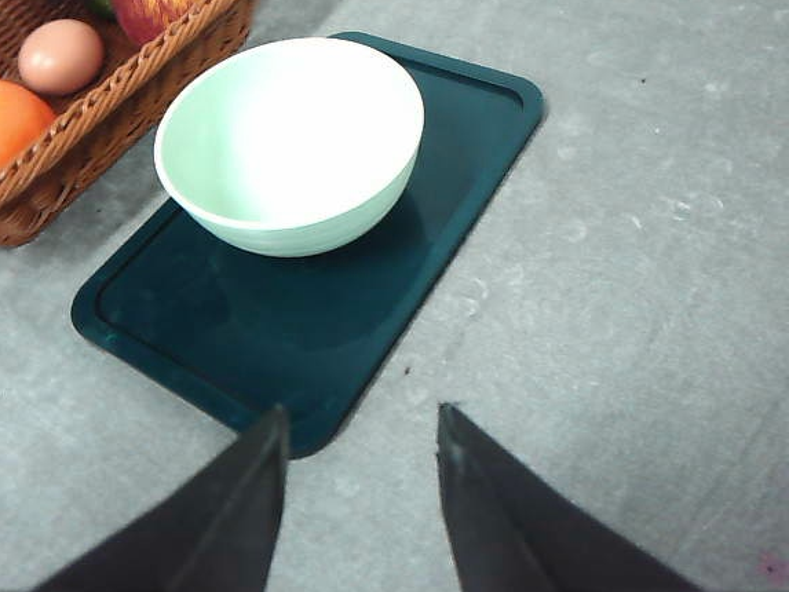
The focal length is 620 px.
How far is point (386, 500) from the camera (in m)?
0.263
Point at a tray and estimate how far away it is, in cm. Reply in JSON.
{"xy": [243, 332], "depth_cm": 31.2}
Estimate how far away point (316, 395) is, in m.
0.287
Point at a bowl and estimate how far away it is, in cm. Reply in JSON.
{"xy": [285, 150], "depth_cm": 36.1}
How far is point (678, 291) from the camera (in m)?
0.301
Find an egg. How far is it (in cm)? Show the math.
Location: (62, 54)
Edges: (61, 19), (61, 94)
Span in the image = 94 - 19 = 75 px
Real span ~ 4.8 cm
Depth = focal length * real span / span in the image = 620 * 4.8 / 75 = 39.7 cm
